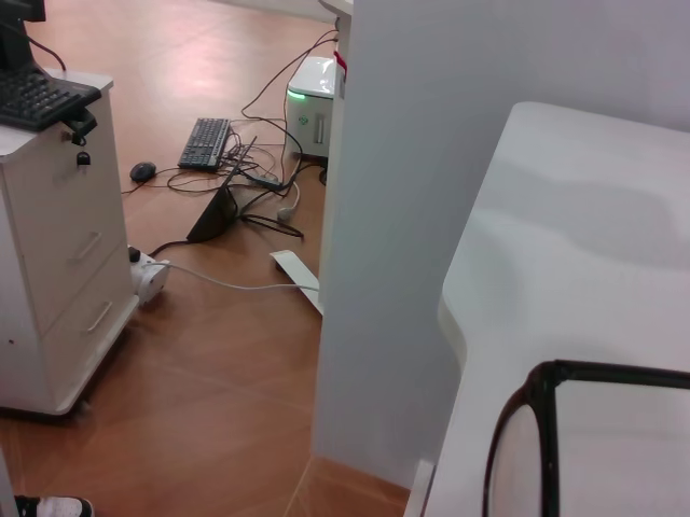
- how far pixel [279, 73] from pixel [181, 278]
In feet, please. Round it. Tell me briefly.
- Around 5 feet, point to point.
- Find the distance between the white drawer cabinet located at [59, 248] and the camera. In feet, please. Round it. Tell me briefly.
- Somewhere near 4 feet.
- how far apart pixel [4, 389] and the white drawer cabinet located at [59, 248]
In feet, please. Round it. Tell me briefly.
- Roughly 1 foot in a straight line.
- Between pixel [4, 389] and pixel [143, 36], which is at greater depth? Answer in a sentence.
- Pixel [143, 36] is further away.
